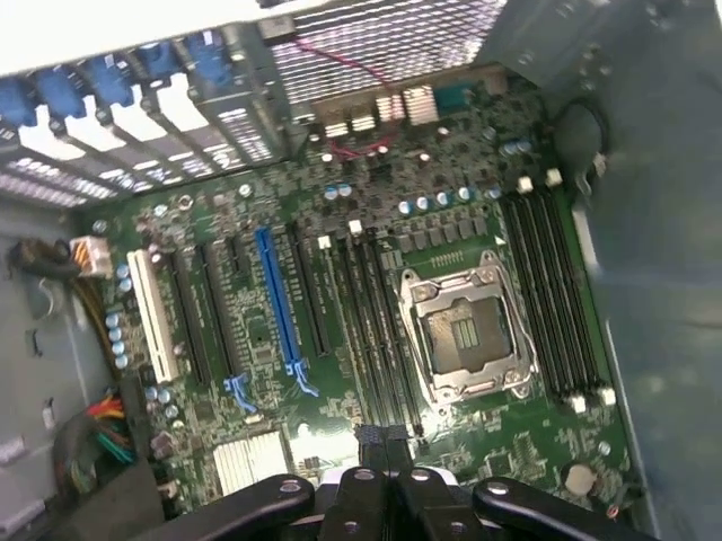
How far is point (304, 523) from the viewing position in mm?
88

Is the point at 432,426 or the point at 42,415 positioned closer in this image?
the point at 42,415

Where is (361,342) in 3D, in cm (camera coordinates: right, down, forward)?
(0.1, 4.5, 29.9)

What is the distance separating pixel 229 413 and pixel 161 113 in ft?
0.64

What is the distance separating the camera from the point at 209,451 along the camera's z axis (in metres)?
0.30

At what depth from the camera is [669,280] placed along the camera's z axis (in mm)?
233

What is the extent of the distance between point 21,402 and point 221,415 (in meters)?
0.11

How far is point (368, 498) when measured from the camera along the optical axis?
0.09 metres

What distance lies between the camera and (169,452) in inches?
11.62

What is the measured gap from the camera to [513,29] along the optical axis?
225 mm

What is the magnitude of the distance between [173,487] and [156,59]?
10.20 inches

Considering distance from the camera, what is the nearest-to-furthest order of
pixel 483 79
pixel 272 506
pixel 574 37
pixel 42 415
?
pixel 272 506 → pixel 574 37 → pixel 42 415 → pixel 483 79

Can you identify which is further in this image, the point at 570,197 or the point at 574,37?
the point at 570,197

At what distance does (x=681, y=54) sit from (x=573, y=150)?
9.9cm

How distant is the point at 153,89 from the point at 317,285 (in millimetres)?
154

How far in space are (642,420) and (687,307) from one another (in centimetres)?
10.1

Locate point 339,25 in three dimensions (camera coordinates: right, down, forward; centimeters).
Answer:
(-0.9, -11.1, 19.4)

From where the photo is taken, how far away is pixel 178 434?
0.30 m

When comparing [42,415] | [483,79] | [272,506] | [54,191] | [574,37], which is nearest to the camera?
[272,506]

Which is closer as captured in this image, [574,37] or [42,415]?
[574,37]

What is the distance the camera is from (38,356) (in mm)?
240

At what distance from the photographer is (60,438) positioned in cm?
23.3

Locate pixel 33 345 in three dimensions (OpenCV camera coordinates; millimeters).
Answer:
(-177, 38, 238)
